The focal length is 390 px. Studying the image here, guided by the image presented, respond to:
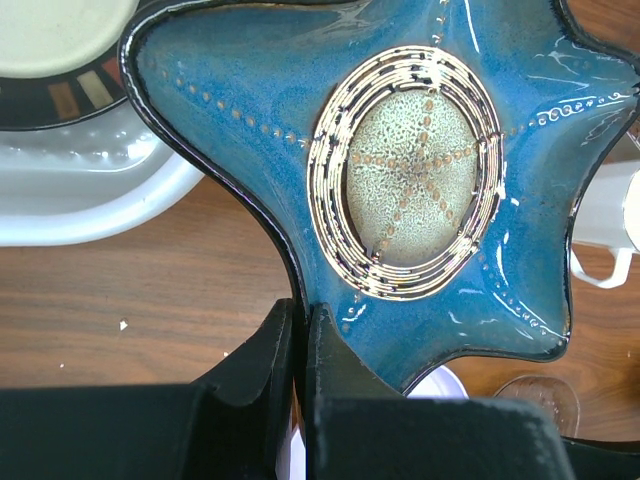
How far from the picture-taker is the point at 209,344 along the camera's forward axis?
0.340 metres

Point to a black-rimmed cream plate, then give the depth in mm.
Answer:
(50, 40), 233 mm

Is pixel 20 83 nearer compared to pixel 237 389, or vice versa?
pixel 237 389

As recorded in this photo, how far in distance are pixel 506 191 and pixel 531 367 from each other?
34.8 cm

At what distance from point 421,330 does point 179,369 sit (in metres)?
0.246

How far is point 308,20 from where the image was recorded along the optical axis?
13.6 centimetres

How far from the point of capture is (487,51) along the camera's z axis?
16.5cm

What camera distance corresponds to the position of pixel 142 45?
0.114 meters

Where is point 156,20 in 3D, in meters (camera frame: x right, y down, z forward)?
(-0.051, -0.067, 0.116)

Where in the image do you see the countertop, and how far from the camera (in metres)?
(150, 300), 0.322 metres

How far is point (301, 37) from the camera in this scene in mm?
136

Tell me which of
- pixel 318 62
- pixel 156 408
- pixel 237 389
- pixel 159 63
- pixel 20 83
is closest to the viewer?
pixel 156 408

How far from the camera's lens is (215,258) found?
33.4 centimetres

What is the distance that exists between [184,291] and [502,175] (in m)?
0.260

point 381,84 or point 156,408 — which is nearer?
point 156,408

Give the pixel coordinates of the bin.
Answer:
[100,190]

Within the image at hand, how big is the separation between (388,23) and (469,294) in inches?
4.85

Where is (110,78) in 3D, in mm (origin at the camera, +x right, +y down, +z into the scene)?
(-136, -104, 243)

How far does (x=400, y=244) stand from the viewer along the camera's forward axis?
0.168 m

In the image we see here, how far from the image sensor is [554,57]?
6.77 inches
